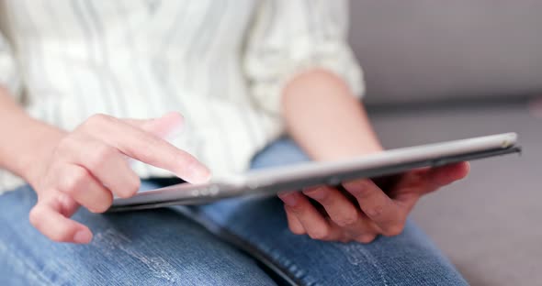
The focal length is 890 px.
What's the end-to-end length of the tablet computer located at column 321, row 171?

roughly 0.235 m

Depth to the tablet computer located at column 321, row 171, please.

roughly 0.486 m

